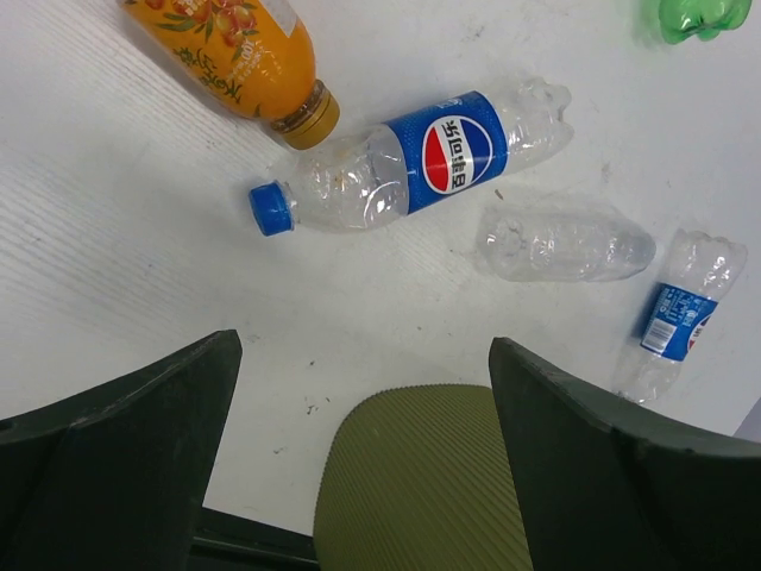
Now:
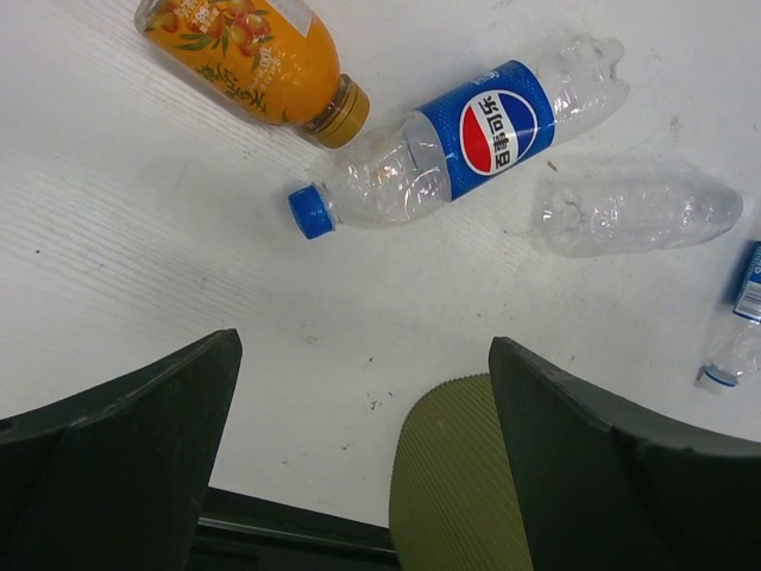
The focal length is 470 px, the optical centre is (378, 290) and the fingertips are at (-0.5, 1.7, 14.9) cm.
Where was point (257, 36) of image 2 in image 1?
[242, 28]
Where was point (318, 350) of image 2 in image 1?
[259, 349]
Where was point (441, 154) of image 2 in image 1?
[404, 168]
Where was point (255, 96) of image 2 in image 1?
[231, 87]
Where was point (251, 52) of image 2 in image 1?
[234, 43]
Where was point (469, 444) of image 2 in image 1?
[403, 452]
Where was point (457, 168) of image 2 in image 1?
[416, 183]
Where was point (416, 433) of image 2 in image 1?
[351, 441]
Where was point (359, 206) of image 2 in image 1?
[318, 209]
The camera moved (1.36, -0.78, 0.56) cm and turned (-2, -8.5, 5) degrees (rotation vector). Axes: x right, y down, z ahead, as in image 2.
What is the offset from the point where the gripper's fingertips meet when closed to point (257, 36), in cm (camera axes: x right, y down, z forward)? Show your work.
Same point in image 1: (242, 28)
Lens distortion: small
Corrected for the turn = (242, 28) rotated by (2, 8.5, -5) degrees = (291, 25)
Disparity in x = 291 - 257 = 34 px
Pixels from centre = 291 - 378 = -87 px
Depth = (focal length × move right - pixels from centre × move ahead) / disparity = (470 × 1.36 - (-87) × 0.56) / 34 = (639.2 - (-48.72)) / 34 = 687.92 / 34 = 20.2 cm
Right of the camera ≈ -5.3 cm
Down from the camera ≈ -11.1 cm
Offset = (right, down, depth) - fingertips = (-5.3, -11.1, 20.2) - (-0.5, 1.7, 14.9) = (-4.8, -12.8, 5.3) cm
Between the fingers? no
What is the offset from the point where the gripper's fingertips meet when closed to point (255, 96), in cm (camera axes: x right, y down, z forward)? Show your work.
Same point in image 1: (231, 87)
Lens distortion: small
Corrected for the turn = (231, 87) rotated by (2, 8.5, -5) degrees = (286, 86)
Disparity in x = 286 - 255 = 31 px
Pixels from centre = 286 - 378 = -92 px
Depth = (focal length × move right - pixels from centre × move ahead) / disparity = (470 × 1.36 - (-92) × 0.56) / 31 = (639.2 - (-51.52)) / 31 = 690.72 / 31 = 22.3 cm
Right of the camera = (x - centre x) × depth / focal length = (255 - 378) × 22.3 / 470 = -5.8 cm
Down from the camera = (y - centre y) × depth / focal length = (96 - 290) × 22.3 / 470 = -9.2 cm
Offset = (right, down, depth) - fingertips = (-5.8, -9.2, 22.3) - (-0.5, 1.7, 14.9) = (-5.3, -10.9, 7.4) cm
Between the fingers? no
